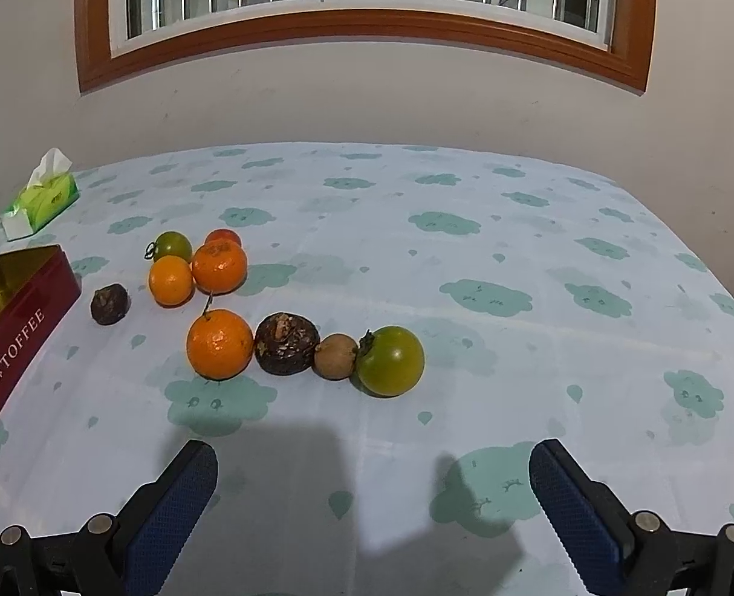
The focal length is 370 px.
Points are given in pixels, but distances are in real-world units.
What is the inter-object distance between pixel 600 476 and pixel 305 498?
5.97 inches

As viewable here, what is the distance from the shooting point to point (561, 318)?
0.253 m

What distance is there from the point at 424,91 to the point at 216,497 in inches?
32.89

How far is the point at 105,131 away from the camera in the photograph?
0.834 meters

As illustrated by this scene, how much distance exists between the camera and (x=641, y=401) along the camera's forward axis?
187 millimetres

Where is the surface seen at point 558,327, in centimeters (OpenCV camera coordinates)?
(13.9, 1.9, 24.5)

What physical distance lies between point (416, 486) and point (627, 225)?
0.479 metres

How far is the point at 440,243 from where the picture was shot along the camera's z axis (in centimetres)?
33.5

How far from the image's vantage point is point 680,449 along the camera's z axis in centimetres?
15.5

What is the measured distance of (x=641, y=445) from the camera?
0.161 meters

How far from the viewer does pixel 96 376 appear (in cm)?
19.8

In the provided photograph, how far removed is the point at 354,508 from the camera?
0.473 feet

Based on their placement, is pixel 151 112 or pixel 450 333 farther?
pixel 151 112

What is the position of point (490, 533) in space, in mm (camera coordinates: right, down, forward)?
(54, 102, 133)

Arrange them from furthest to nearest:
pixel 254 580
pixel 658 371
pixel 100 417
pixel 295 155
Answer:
1. pixel 295 155
2. pixel 658 371
3. pixel 100 417
4. pixel 254 580

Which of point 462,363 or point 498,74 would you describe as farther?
point 498,74

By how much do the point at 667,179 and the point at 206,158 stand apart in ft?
3.575
